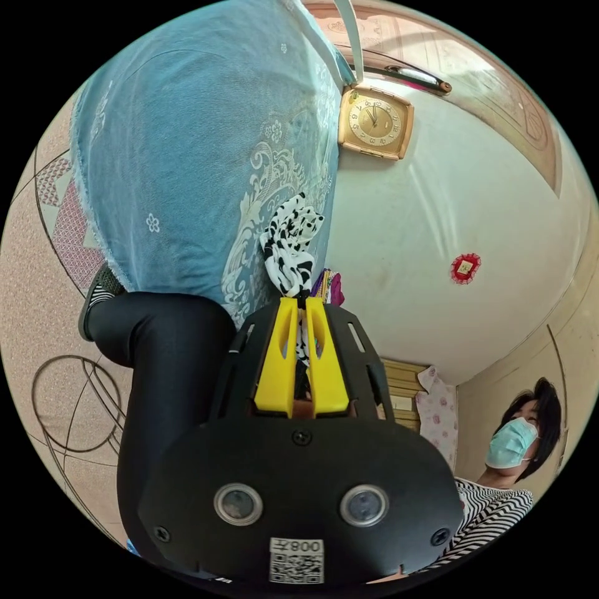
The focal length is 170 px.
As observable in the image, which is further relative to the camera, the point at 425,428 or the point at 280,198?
the point at 425,428

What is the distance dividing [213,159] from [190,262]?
0.123 m

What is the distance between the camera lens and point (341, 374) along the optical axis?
0.241ft

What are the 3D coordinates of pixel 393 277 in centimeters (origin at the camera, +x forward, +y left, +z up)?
(130.6, -74.2, 22.1)

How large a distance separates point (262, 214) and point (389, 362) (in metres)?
2.372

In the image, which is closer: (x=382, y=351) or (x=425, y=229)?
(x=425, y=229)

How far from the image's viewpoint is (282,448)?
44 mm

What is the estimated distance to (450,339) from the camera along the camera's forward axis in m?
1.554

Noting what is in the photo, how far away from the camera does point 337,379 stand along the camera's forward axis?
72mm

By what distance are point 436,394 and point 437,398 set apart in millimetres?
52

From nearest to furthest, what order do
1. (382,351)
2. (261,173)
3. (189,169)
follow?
1. (189,169)
2. (261,173)
3. (382,351)

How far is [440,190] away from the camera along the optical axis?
72.4 cm

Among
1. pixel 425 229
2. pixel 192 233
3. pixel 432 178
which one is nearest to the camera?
pixel 192 233

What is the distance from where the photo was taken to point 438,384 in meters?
1.761

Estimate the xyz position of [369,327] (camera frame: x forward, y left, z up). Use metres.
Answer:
(1.835, -0.740, -0.258)

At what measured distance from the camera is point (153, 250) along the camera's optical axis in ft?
0.560

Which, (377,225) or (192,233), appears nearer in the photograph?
(192,233)

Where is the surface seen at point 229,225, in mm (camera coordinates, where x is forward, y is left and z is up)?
(194, 90, 98)

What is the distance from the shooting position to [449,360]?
70.91 inches

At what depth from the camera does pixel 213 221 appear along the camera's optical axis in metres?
0.171

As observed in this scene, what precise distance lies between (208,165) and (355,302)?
1.634 m

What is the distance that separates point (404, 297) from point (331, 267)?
714 millimetres

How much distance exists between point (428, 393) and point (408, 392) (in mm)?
293
